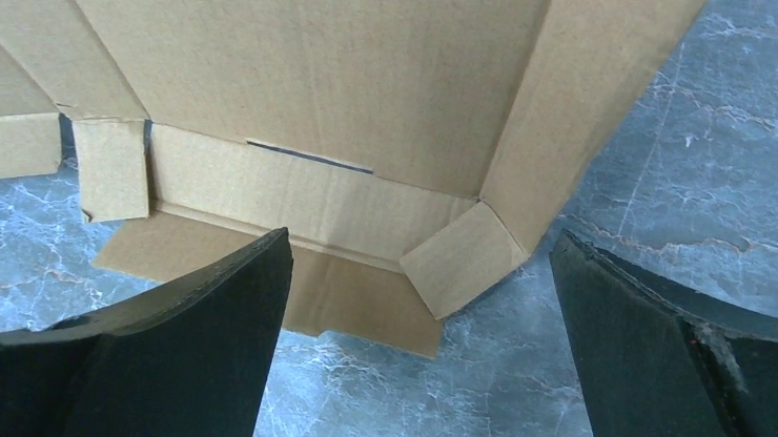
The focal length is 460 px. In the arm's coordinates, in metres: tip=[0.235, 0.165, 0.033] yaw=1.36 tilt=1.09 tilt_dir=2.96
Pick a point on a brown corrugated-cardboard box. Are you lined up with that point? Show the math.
Brown corrugated-cardboard box: pixel (386, 80)
Where the gripper would land if lowered straight down: (425, 242)
Gap right in the image: about -0.008 m
Gap up in the image: about 0.041 m
Image right, in the arm's axes = (cos(yaw), sin(yaw)) = (cos(1.36), sin(1.36)) = (0.209, 0.978)
Image up, in the arm's axes = (-sin(yaw), cos(yaw)) = (-0.978, 0.209)
Move = gap right * image right + gap up * image up = -0.008 * (0.209, 0.978) + 0.041 * (-0.978, 0.209) = (-0.042, 0.001) m
New position = tip + move = (0.235, 0.165) + (-0.042, 0.001) = (0.193, 0.166) m
Distance to move = sqrt((-0.042)^2 + 0.001^2) = 0.042 m
Lined up (within 0.02 m)? 0.042 >= 0.02, so no
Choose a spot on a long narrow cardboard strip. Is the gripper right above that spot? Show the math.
Long narrow cardboard strip: pixel (361, 213)
Where the gripper would land if lowered straight down: (425, 242)
Gap right in the image: about -0.025 m
Gap up in the image: about 0.011 m
Image right, in the arm's axes = (cos(yaw), sin(yaw)) = (cos(1.36), sin(1.36)) = (0.209, 0.978)
Image up, in the arm's axes = (-sin(yaw), cos(yaw)) = (-0.978, 0.209)
Move = gap right * image right + gap up * image up = -0.025 * (0.209, 0.978) + 0.011 * (-0.978, 0.209) = (-0.016, -0.022) m
New position = tip + move = (0.235, 0.165) + (-0.016, -0.022) = (0.219, 0.143) m
Distance to move = sqrt((-0.016)^2 + (-0.022)^2) = 0.027 m
Lined up (within 0.02 m)? 0.027 >= 0.02, so no
